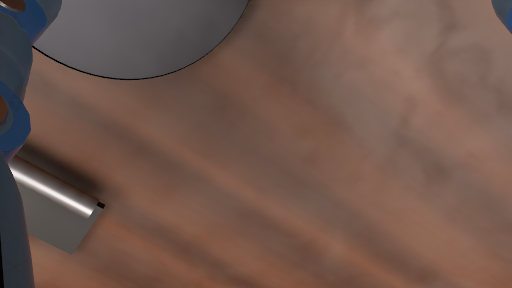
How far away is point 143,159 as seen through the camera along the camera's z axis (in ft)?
0.768

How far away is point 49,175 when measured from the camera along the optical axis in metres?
0.225

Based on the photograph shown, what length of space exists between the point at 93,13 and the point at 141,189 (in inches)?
3.87

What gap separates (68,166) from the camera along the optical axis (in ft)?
0.780

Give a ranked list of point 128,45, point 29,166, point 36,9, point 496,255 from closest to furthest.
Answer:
point 36,9 → point 128,45 → point 29,166 → point 496,255

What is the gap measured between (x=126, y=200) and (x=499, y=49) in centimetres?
20.5

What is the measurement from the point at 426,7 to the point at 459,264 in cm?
15.9

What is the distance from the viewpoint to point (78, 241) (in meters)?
0.260

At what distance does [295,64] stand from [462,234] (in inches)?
5.64

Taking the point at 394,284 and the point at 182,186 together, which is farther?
the point at 394,284

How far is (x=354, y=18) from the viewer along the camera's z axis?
0.634 ft

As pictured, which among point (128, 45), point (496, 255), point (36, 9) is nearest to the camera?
point (36, 9)

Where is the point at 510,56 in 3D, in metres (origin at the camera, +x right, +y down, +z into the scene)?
(0.117, -0.040, 0.199)

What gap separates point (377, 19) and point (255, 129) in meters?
0.078

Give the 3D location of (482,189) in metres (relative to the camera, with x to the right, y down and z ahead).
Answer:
(0.123, 0.025, 0.236)

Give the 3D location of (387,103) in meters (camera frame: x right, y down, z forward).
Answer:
(0.064, -0.020, 0.213)

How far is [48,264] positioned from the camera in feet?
0.904

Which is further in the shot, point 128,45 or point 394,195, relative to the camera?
point 394,195

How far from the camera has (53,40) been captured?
198mm

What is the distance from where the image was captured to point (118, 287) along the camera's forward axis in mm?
284

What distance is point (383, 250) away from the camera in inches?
10.25

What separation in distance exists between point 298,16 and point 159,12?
61 millimetres
